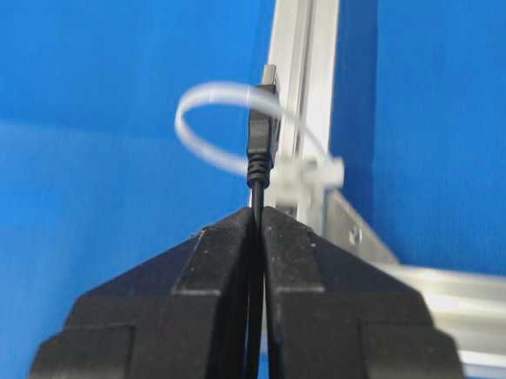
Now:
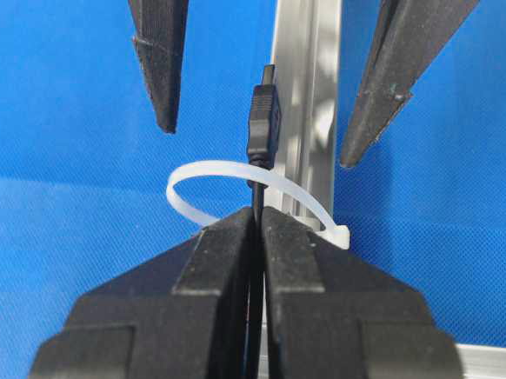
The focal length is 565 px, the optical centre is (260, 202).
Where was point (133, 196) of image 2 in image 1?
[144, 140]
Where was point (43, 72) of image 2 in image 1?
[59, 25]
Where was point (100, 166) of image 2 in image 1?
[113, 112]
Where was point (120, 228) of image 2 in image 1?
[131, 169]
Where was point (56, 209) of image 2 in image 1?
[70, 150]
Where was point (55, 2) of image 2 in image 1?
out of view
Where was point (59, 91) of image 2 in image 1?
[74, 43]
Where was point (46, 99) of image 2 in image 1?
[62, 50]
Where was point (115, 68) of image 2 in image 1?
[128, 22]
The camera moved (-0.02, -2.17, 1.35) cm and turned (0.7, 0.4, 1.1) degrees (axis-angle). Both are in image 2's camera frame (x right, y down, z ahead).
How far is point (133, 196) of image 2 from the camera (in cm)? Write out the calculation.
Match in image 1: (144, 140)
Lens distortion: small
Without the rotation = (144, 140) rotated by (-0.7, -0.4, -1.1) degrees = (139, 149)
Disparity in y = 149 − 196 = -47 px
Pixels from centre = 149 − 202 = -53 px
Depth = (focal length × move down − pixels from centre × move ahead) / disparity = (565 × (-2.17) − (-53) × 1.35) / (-47) = (-1226.05 − (-71.55)) / (-47) = -1154.5 / (-47) = 24.6 cm
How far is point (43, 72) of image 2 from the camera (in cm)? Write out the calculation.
Match in image 1: (59, 25)
Lens distortion: small
Without the rotation = (59, 25) rotated by (-0.7, -0.4, -1.1) degrees = (52, 36)
Disparity in y = 36 − 72 = -36 px
Pixels from centre = 36 − 202 = -166 px
Depth = (focal length × move down − pixels from centre × move ahead) / disparity = (565 × (-2.17) − (-166) × 1.35) / (-36) = (-1226.05 − (-224.1)) / (-36) = -1001.95 / (-36) = 27.8 cm
